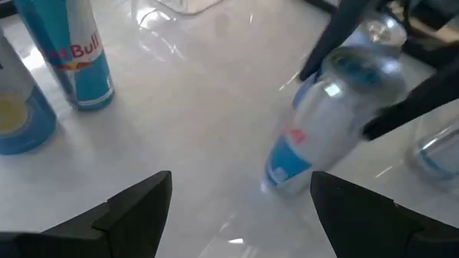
(1) Determine if the end effector, advanced 4.3 cm along its pointing direction, would still be short of the blue can @ (57, 19). Answer yes or no.
Solution: yes
(2) Alignment to the blue can @ (57, 19), two components please: lateral and vertical.
Solution: left: 13.4 cm, up: 7.8 cm
